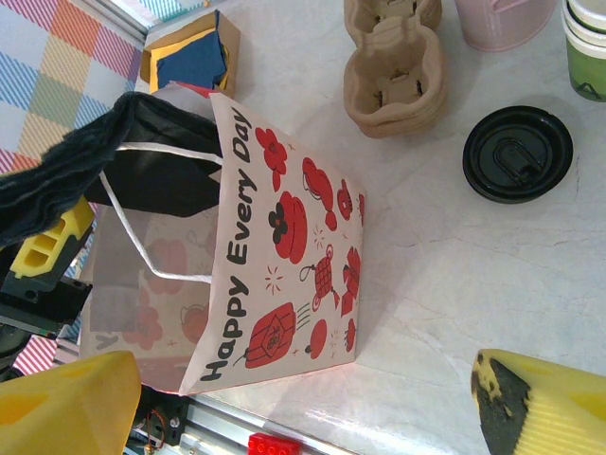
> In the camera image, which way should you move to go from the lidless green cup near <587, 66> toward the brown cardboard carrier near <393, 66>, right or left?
left
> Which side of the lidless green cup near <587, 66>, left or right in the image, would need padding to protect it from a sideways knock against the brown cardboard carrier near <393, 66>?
left
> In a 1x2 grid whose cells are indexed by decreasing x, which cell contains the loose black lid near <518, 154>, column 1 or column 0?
column 0
